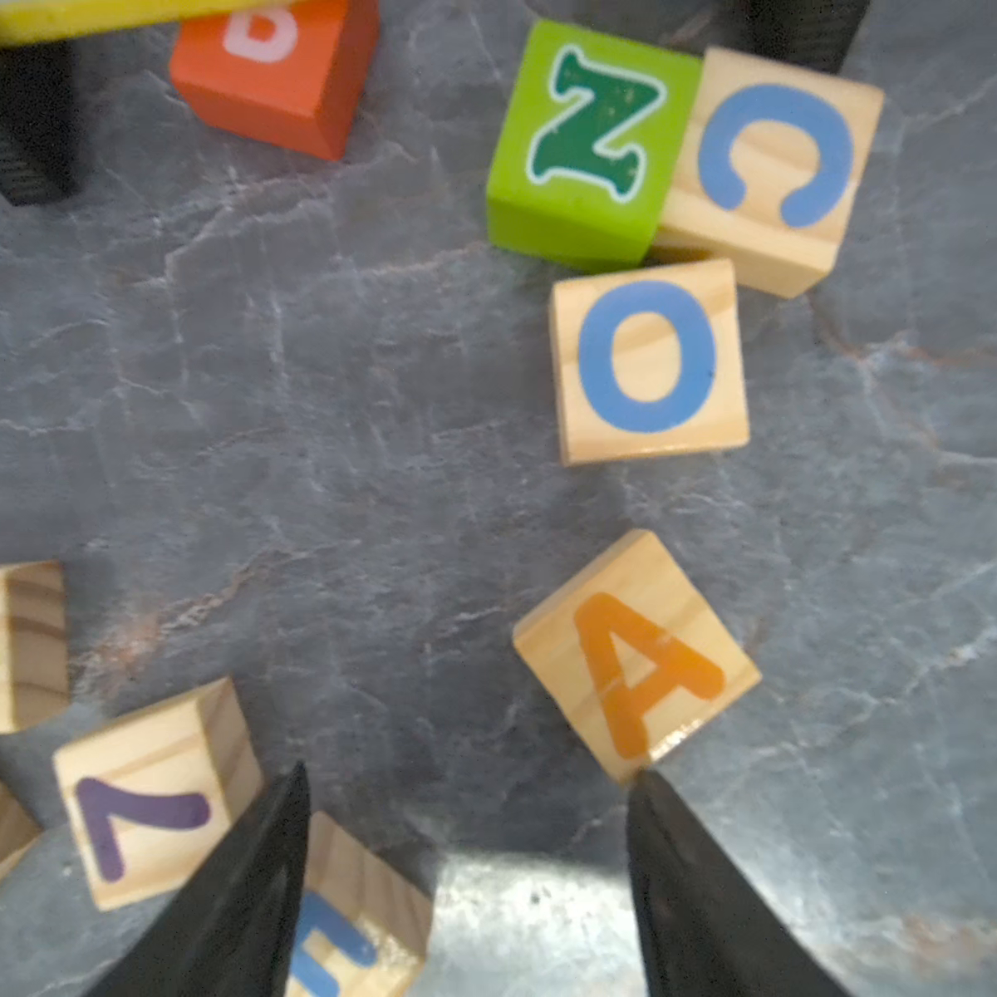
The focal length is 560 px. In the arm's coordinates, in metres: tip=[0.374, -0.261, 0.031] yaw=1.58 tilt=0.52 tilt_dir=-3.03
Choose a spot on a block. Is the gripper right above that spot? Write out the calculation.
Block: pixel (640, 657)
Spot straight below the gripper: (455, 767)
Error right in the picture: about 0.032 m
Error up in the picture: about 0.024 m
Picture right, in the arm's axes = (cos(yaw), sin(yaw)) = (cos(1.58), sin(1.58)) = (-0.009, 1.000)
Picture up, in the arm's axes = (-sin(yaw), cos(yaw)) = (-1.000, -0.009)
Move = error right * picture right + error up * picture up = 0.032 * (-0.009, 1.000) + 0.024 * (-1.000, -0.009) = (-0.024, 0.032) m
New position = tip + move = (0.374, -0.261) + (-0.024, 0.032) = (0.350, -0.229) m
Distance to move = sqrt((-0.024)^2 + 0.032^2) = 0.040 m
Lined up (within 0.02 m)? 0.040 >= 0.02, so no
